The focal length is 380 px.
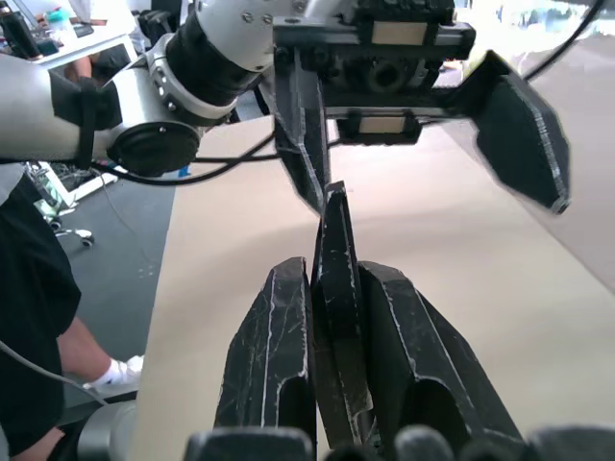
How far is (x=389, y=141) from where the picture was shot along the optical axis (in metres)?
0.165

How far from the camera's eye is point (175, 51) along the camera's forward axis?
253mm

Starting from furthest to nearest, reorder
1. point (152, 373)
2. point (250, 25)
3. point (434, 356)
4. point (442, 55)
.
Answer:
point (152, 373) → point (250, 25) → point (442, 55) → point (434, 356)

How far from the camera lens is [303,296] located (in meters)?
0.072

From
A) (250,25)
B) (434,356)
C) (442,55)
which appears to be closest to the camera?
(434,356)

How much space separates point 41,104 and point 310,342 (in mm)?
280

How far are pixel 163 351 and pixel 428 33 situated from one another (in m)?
0.317

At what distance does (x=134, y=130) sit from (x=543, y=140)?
0.832 feet

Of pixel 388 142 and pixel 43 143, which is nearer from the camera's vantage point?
pixel 388 142

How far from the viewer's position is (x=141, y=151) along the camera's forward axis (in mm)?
278

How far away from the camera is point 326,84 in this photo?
5.65 inches

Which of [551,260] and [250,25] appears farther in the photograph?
[551,260]

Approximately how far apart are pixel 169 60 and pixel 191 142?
6.0 centimetres

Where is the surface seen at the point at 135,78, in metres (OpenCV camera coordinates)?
(-0.126, -0.110, 0.274)

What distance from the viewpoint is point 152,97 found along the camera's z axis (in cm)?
27.2

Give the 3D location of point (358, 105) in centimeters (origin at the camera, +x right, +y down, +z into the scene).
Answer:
(2.0, -4.8, 14.7)

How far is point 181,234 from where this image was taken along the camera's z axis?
44.5cm

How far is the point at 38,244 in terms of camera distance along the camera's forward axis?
2.708 feet

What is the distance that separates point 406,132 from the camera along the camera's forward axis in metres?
0.159

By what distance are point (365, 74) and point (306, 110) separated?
36 millimetres

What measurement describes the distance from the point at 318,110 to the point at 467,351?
3.55 inches

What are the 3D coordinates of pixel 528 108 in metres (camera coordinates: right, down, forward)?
(0.071, -0.038, 0.119)

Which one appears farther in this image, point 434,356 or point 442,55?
point 442,55
